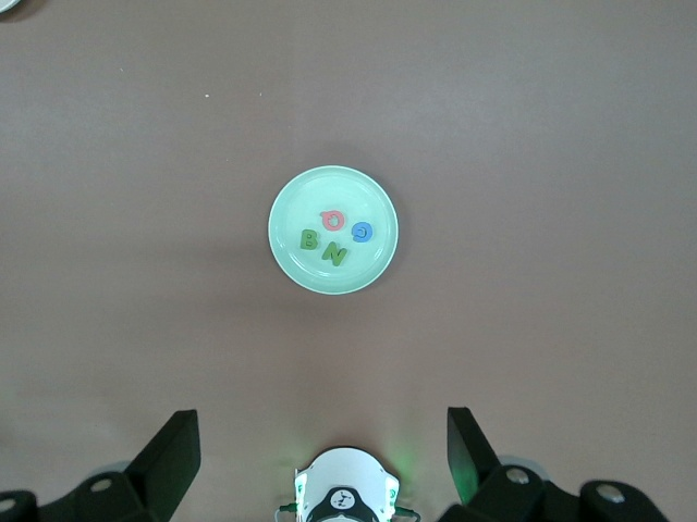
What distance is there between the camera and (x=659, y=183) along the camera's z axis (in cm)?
62.5

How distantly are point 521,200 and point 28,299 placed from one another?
83.8 centimetres

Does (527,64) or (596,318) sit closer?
(527,64)

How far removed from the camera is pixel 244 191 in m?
0.661

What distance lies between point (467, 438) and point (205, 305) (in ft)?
2.124

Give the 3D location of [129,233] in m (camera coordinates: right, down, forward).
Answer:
(-0.363, -0.048, 0.686)

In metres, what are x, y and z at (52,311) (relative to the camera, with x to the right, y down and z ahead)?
(-0.519, 0.085, 0.726)

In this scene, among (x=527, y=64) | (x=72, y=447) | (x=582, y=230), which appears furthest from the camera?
(x=72, y=447)

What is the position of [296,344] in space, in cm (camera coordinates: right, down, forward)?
(-9.2, 13.8, 71.5)

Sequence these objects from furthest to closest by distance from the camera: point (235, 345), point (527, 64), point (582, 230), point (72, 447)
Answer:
point (72, 447) > point (235, 345) > point (582, 230) > point (527, 64)

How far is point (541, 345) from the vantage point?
2.272ft

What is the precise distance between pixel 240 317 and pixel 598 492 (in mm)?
661

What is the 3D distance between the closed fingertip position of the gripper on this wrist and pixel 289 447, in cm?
66.6

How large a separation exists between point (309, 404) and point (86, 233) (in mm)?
473

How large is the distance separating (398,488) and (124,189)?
0.696 meters

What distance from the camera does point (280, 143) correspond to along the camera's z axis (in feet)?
2.107

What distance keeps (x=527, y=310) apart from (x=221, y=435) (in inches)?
22.79

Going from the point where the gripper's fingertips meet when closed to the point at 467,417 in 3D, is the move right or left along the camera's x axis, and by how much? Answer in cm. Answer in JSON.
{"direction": "right", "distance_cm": 4.9}

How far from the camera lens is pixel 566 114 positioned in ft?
2.004

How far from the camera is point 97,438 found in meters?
0.778

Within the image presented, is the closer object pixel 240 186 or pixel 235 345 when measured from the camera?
pixel 240 186

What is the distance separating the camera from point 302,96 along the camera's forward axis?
2.050ft

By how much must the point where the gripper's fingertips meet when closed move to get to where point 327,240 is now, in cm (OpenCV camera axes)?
(-2.7, -9.4, 50.4)

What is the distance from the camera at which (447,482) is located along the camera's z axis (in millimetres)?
761

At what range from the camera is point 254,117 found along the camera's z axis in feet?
2.086

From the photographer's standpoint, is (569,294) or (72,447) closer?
(569,294)

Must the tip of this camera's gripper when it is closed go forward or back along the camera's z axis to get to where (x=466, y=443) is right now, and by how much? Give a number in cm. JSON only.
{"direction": "back", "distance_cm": 4.1}
